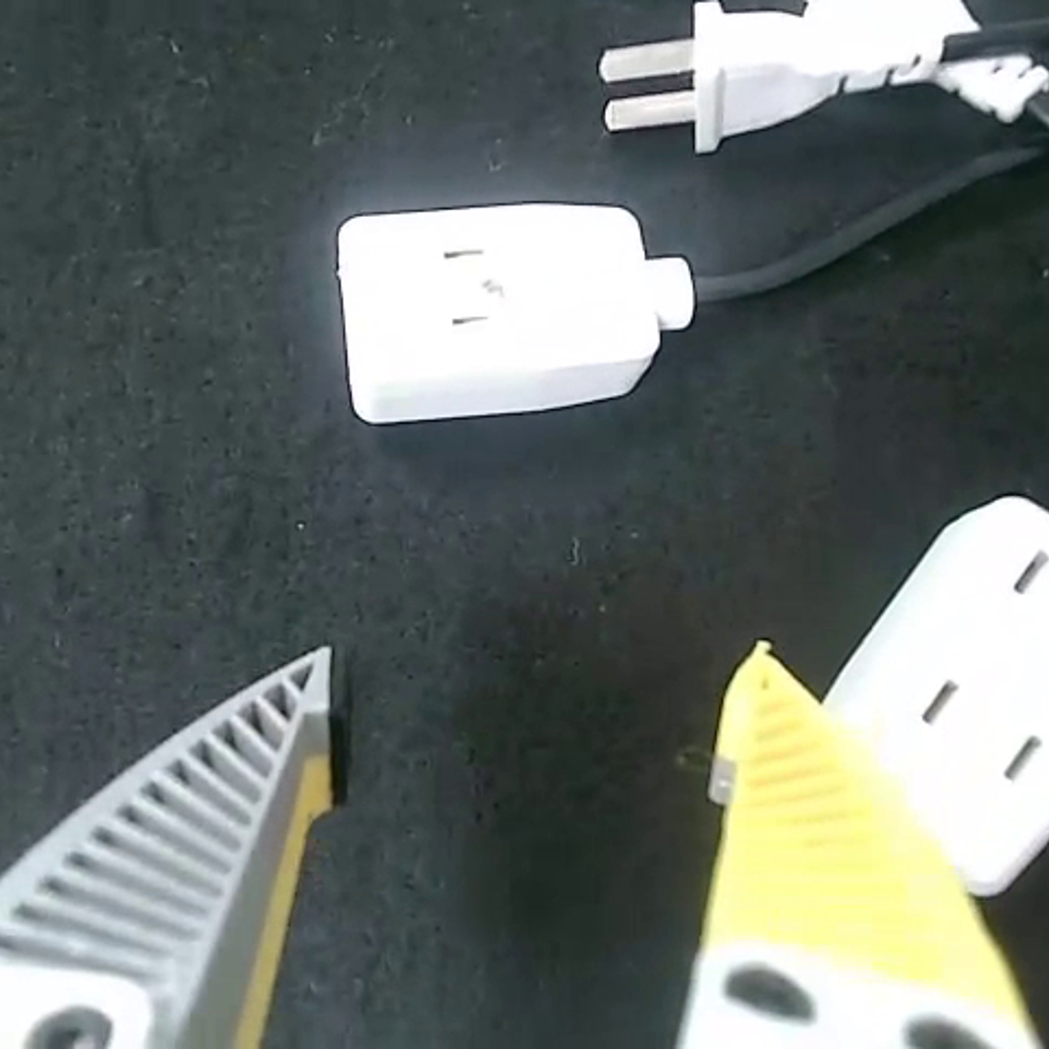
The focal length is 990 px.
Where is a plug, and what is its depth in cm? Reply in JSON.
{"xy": [516, 307], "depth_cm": 15.5}
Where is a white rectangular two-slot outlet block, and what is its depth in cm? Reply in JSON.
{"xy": [977, 687], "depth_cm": 13.2}
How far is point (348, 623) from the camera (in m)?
0.166
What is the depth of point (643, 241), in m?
0.177
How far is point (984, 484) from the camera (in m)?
0.158
